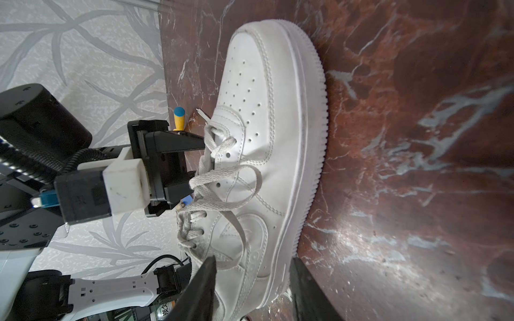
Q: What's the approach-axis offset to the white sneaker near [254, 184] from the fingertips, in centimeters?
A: 6.2 cm
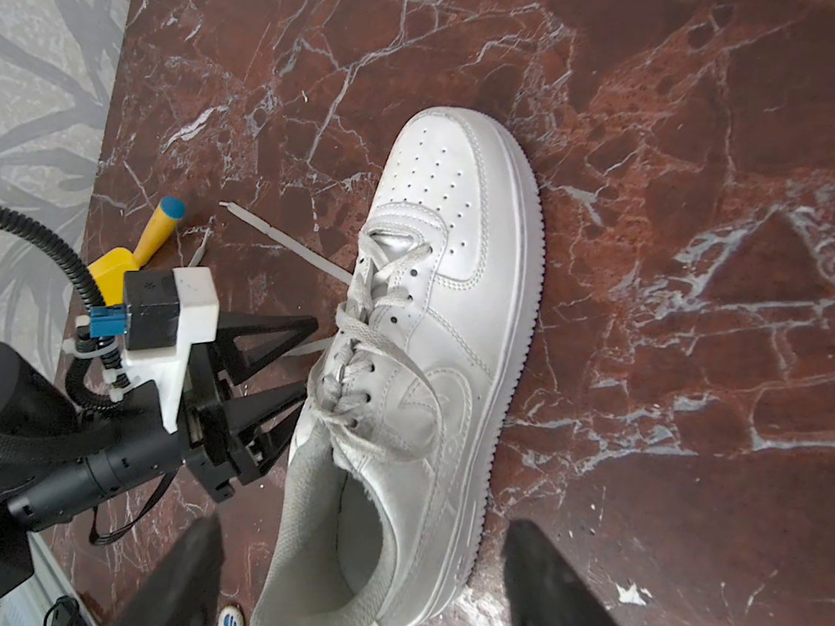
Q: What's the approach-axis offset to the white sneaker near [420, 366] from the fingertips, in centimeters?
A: 13.8 cm
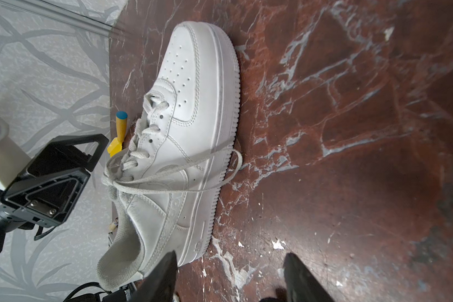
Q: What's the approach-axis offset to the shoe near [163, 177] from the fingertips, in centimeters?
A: 9.4 cm
